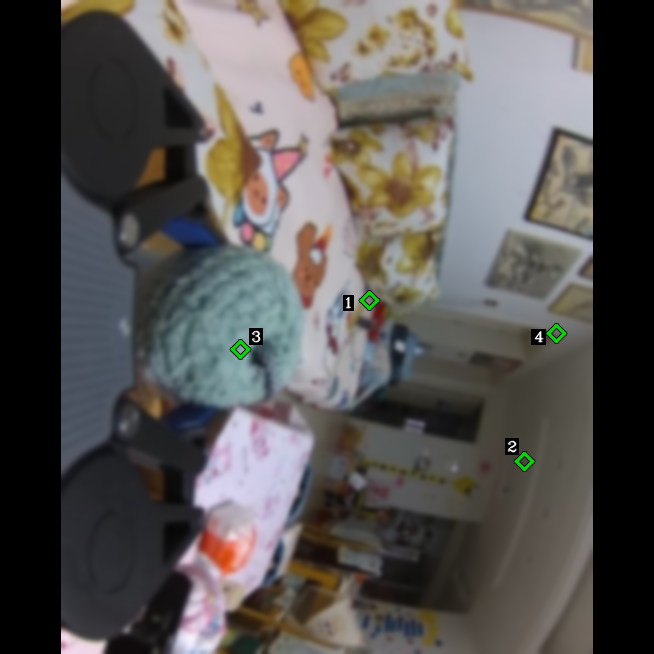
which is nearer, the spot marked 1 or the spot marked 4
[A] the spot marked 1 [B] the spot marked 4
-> A
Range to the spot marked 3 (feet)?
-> 0.3 feet.
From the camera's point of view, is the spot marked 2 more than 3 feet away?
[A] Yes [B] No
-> A
